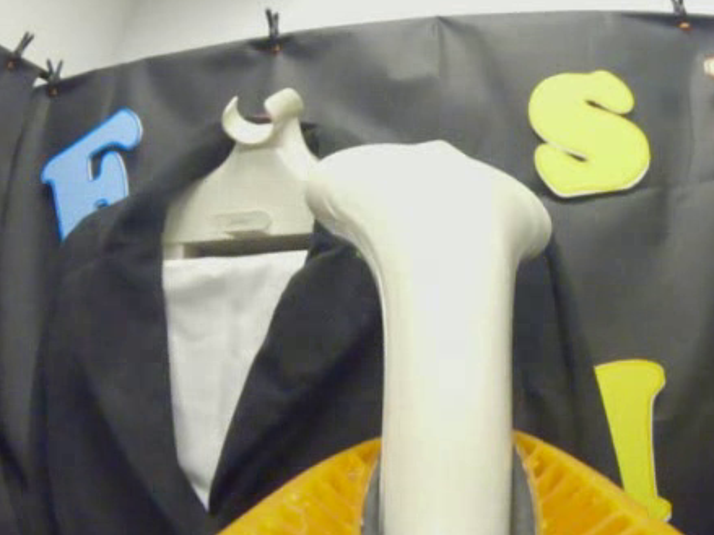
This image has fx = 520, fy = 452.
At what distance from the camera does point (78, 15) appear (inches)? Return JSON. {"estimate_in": 55.9}
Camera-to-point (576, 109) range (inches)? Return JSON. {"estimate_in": 30.2}
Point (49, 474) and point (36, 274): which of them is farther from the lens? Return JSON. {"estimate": "point (36, 274)"}
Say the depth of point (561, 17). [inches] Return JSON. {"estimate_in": 32.7}
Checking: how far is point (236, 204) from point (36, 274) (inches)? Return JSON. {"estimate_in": 31.0}
